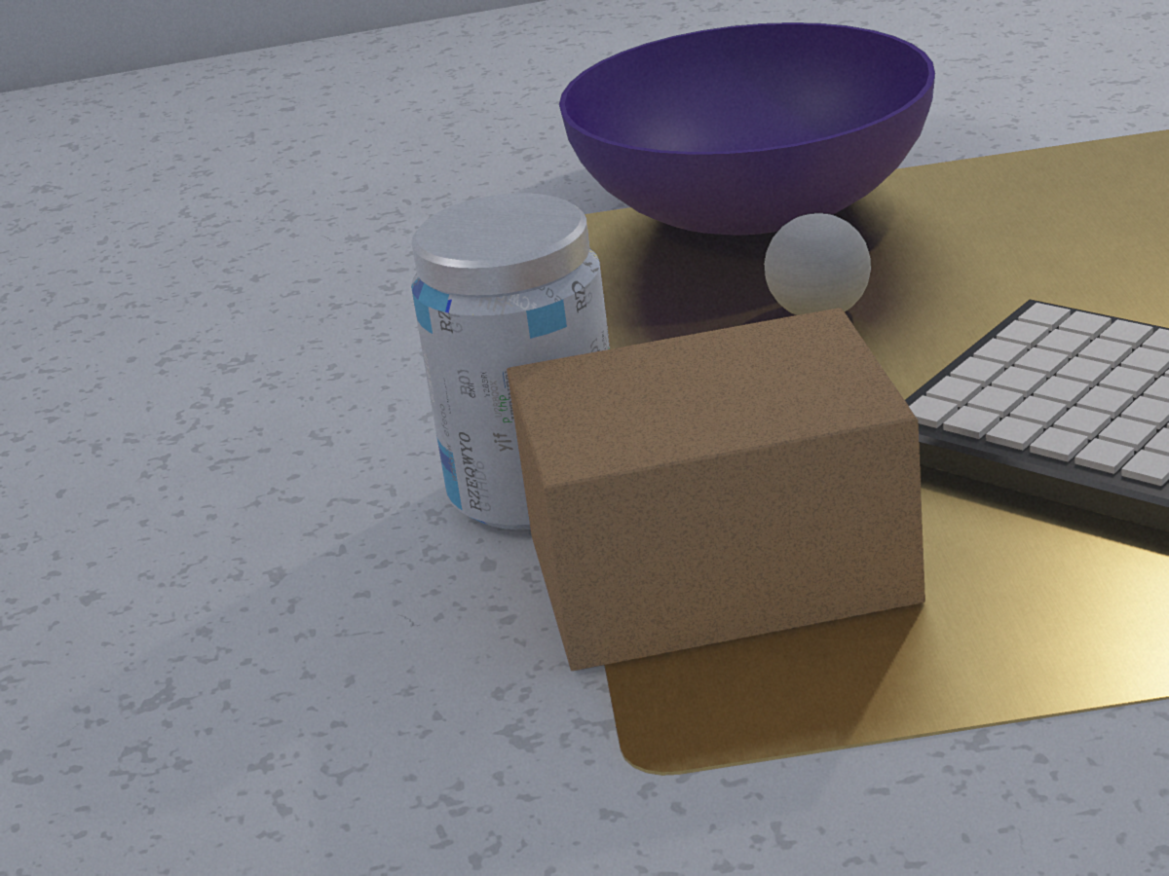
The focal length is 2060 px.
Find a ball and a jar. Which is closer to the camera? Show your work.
Ball: at (817, 265), depth ~ 91.3 cm
Jar: at (496, 320), depth ~ 76.0 cm
Comparison: 76.0 < 91.3
Answer: jar
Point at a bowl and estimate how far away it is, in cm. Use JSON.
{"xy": [749, 111], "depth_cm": 112.5}
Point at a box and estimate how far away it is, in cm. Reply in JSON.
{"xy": [718, 487], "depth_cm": 69.8}
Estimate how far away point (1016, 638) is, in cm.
71.0
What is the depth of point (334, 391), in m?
0.939
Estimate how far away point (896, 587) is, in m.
0.729
